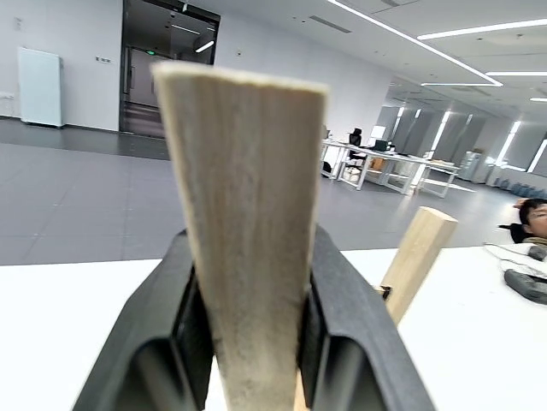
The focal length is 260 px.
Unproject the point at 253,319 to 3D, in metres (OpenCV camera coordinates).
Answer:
(-0.004, 0.025, 0.062)

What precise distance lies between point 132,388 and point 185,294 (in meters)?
0.019

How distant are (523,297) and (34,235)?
2.025m

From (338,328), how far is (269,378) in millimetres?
32

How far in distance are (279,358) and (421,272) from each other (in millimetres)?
173

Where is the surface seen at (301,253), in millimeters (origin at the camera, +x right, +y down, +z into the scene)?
(7, 8, 57)

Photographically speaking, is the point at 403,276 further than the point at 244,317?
Yes

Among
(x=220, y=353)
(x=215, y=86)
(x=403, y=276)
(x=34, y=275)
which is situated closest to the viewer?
(x=215, y=86)

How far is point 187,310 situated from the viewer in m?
0.056

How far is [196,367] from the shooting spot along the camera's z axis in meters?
0.061

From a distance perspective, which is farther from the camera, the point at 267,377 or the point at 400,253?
the point at 400,253

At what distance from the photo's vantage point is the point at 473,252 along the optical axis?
795 mm

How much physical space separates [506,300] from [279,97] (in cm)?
77.3

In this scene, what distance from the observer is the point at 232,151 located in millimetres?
52

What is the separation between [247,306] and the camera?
0.199ft

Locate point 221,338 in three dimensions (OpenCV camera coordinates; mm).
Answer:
(-13, 31, 65)

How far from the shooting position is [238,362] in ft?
0.226

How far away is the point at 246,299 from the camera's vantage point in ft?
0.197

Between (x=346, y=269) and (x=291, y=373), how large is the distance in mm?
34

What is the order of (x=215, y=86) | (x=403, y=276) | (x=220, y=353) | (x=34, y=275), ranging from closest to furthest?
(x=215, y=86) < (x=220, y=353) < (x=403, y=276) < (x=34, y=275)

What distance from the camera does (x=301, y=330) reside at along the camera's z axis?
6.5 centimetres

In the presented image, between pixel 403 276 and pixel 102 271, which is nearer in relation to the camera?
pixel 403 276

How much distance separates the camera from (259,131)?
5.1 cm
